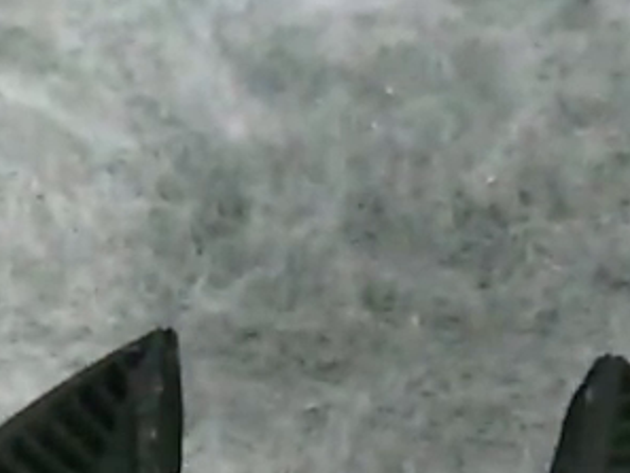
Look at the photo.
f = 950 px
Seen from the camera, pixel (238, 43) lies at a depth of 0.118 meters.
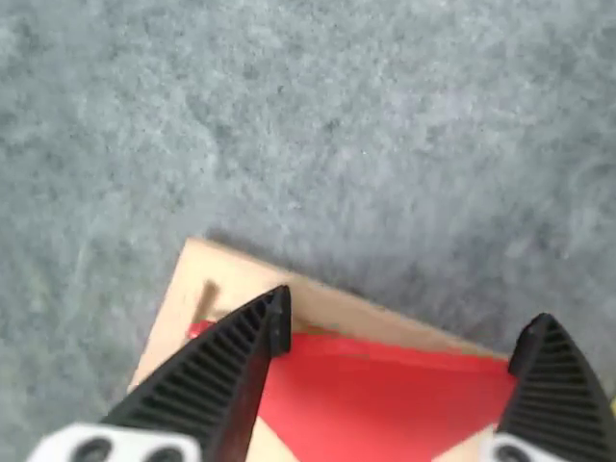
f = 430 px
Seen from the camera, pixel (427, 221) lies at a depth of 0.127 meters.
